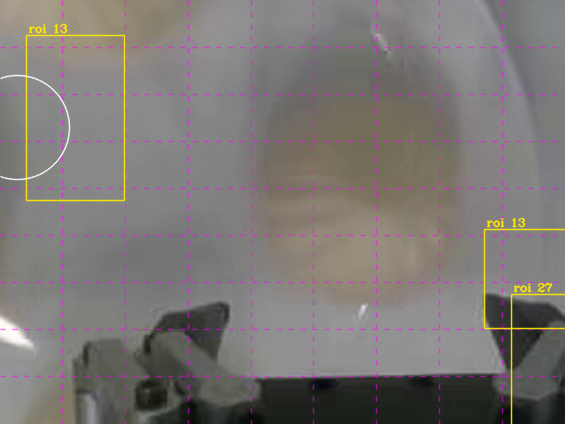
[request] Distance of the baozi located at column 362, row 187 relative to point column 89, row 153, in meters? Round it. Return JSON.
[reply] {"value_m": 0.11}
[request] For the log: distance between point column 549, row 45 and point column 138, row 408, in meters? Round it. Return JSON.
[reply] {"value_m": 0.23}
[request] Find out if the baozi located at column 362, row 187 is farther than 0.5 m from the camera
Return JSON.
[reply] {"value": false}
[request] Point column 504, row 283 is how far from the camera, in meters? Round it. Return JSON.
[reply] {"value_m": 0.28}
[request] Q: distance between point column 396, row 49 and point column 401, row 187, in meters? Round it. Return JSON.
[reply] {"value_m": 0.06}
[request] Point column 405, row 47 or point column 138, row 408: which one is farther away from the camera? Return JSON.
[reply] {"value": "point column 405, row 47"}
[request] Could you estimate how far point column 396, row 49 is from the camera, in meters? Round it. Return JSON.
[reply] {"value_m": 0.27}
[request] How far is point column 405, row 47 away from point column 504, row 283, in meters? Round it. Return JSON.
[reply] {"value_m": 0.10}
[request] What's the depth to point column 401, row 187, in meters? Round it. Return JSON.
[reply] {"value_m": 0.28}
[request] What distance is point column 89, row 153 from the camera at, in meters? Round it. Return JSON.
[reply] {"value_m": 0.27}
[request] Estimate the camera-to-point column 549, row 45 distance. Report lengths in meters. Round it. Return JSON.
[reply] {"value_m": 0.29}
